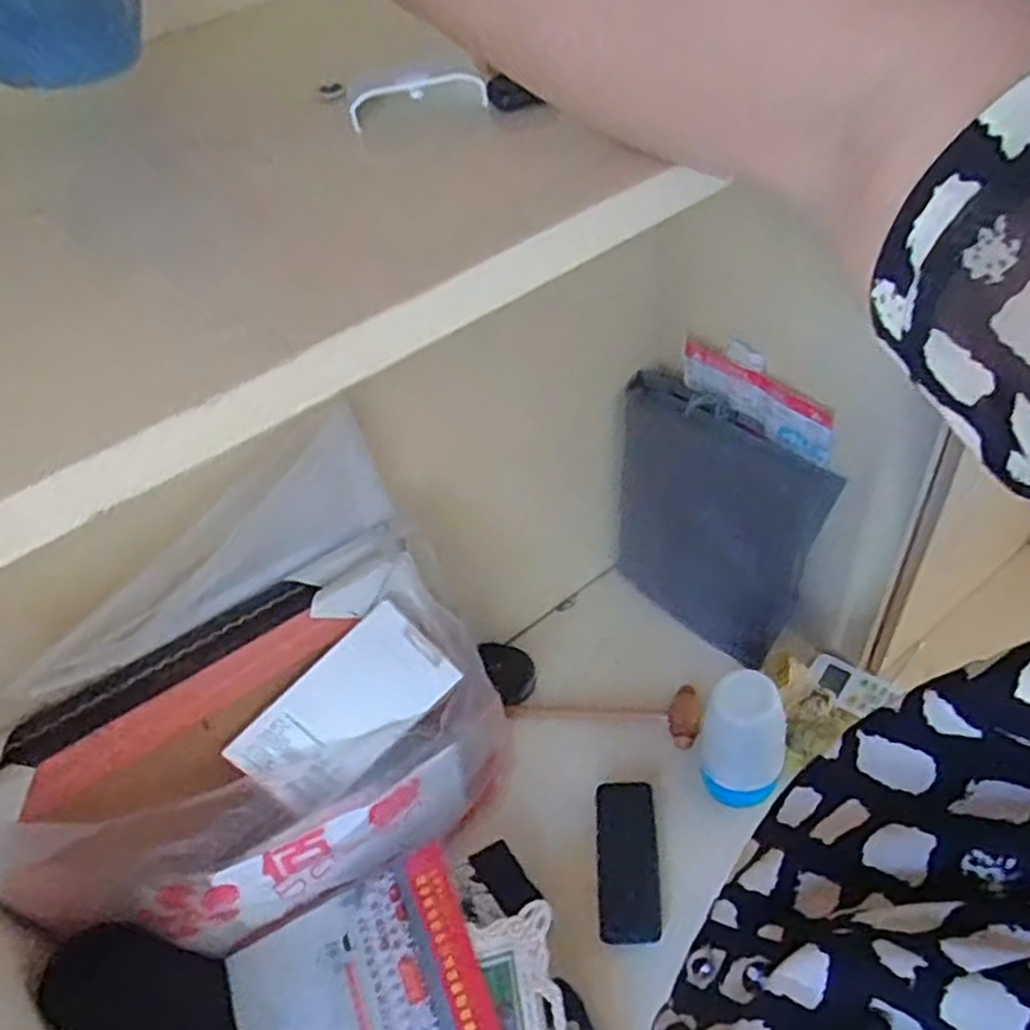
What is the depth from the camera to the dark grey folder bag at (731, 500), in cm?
84.8
